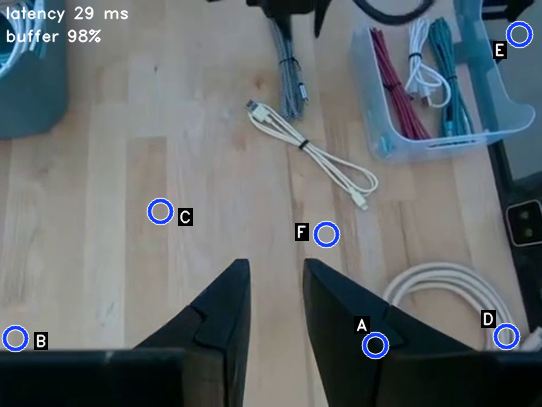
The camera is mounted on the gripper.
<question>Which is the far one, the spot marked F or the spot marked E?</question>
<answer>the spot marked E</answer>
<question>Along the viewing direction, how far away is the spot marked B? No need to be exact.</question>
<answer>36 cm</answer>
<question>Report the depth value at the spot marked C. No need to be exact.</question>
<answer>41 cm</answer>
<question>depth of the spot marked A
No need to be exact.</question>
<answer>6 cm</answer>
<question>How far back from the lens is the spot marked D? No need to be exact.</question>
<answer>39 cm</answer>
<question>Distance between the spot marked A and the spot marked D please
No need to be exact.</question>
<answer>41 cm</answer>
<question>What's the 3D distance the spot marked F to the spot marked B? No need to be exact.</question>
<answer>35 cm</answer>
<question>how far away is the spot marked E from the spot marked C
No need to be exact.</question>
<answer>163 cm</answer>
